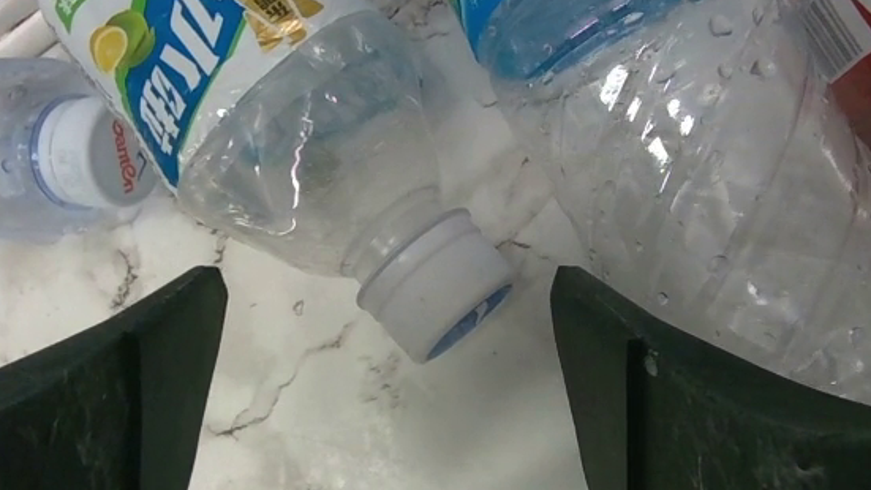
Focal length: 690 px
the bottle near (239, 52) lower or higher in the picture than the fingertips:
higher
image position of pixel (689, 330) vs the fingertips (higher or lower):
lower
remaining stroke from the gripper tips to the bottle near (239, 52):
3.2cm
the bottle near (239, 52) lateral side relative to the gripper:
left
